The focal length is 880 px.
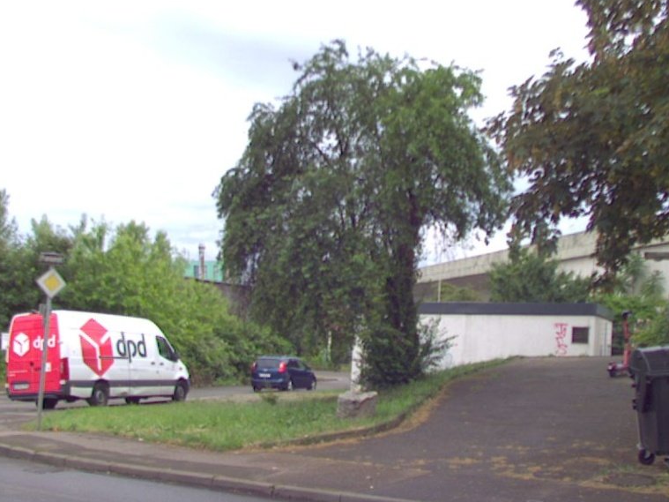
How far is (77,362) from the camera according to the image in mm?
22740

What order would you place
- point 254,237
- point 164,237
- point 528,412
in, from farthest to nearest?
point 164,237, point 254,237, point 528,412

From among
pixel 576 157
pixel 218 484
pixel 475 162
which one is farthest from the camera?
pixel 475 162

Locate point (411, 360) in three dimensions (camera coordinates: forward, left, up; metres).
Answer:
(18.66, -1.64, -2.28)

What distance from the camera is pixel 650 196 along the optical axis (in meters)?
8.16

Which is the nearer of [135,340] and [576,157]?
[576,157]

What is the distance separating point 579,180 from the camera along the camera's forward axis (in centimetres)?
907

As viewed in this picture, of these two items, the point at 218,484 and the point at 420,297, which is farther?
the point at 420,297

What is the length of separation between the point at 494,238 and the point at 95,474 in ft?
36.3

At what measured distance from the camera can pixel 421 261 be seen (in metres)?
19.0

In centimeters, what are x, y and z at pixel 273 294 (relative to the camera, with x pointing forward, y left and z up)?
(1679, 116, -81)

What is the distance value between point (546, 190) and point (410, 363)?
10.3m

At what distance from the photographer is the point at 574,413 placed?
13.9 m

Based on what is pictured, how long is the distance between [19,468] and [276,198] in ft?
25.8

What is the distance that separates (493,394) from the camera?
627 inches

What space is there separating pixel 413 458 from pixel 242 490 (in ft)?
8.54

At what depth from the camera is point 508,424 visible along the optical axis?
13480 mm

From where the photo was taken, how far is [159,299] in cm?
4093

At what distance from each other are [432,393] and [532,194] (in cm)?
768

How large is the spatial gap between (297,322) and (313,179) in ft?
10.4

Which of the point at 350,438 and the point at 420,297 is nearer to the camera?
the point at 350,438

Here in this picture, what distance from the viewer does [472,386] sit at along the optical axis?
16769mm

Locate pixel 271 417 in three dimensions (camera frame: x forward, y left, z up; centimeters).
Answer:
(1538, 113, -287)
